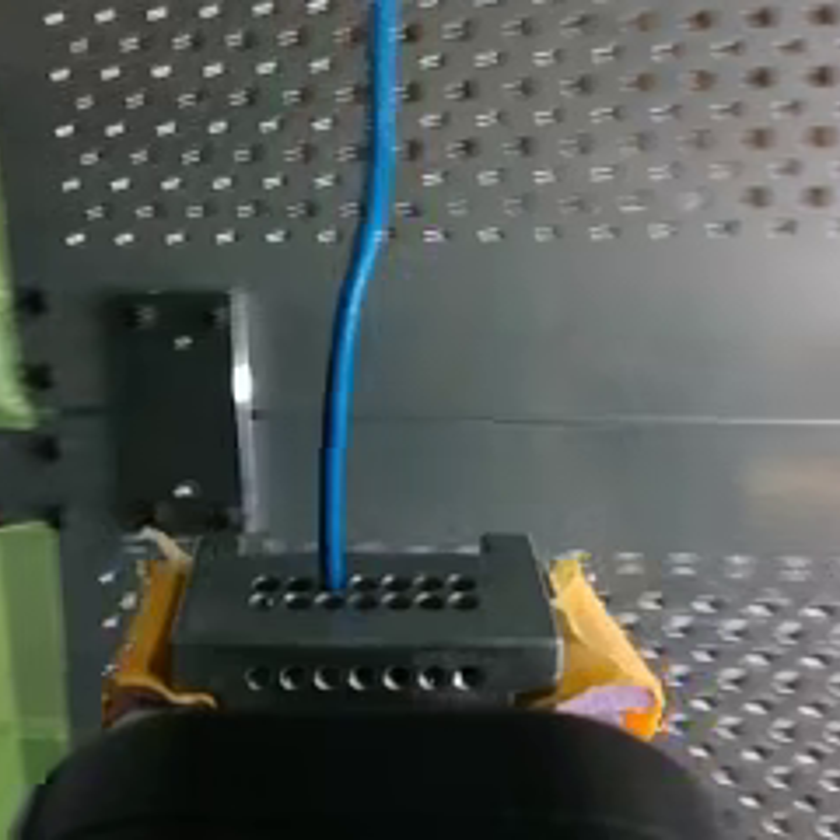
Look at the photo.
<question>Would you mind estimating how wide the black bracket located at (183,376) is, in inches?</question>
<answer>Roughly 2.1 in</answer>
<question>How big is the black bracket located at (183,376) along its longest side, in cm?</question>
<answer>Roughly 9.5 cm</answer>
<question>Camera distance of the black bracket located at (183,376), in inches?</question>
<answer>Roughly 16.3 in</answer>
